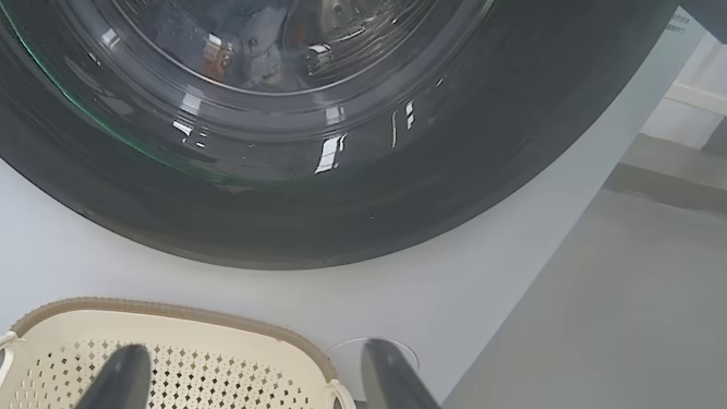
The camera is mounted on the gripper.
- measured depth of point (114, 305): 43.2 centimeters.
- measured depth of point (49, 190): 34.5 centimeters.
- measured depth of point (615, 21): 32.6 centimeters.
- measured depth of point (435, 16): 36.7 centimeters.
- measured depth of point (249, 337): 46.7 centimeters.
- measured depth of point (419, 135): 37.2 centimeters.
